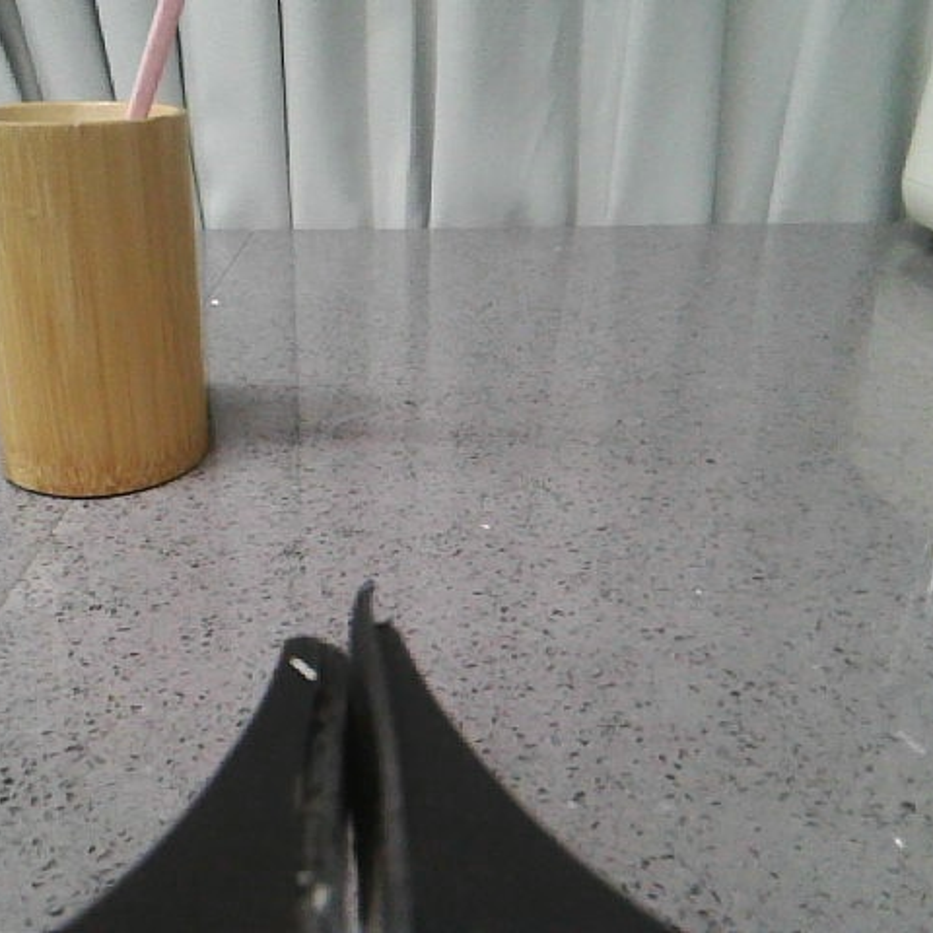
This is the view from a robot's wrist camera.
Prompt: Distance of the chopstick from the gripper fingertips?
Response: About 25.1 centimeters

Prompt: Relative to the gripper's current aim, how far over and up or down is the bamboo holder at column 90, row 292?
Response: Left 8.4 centimeters; up 0.6 centimeters

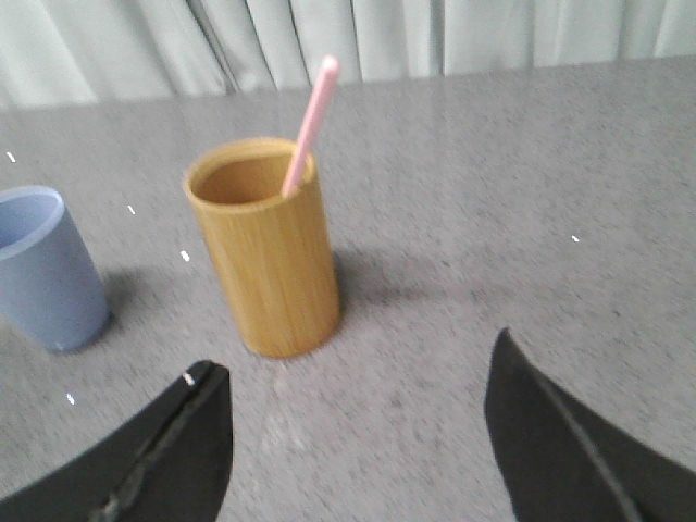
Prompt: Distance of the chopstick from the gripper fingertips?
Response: About 18.7 centimeters

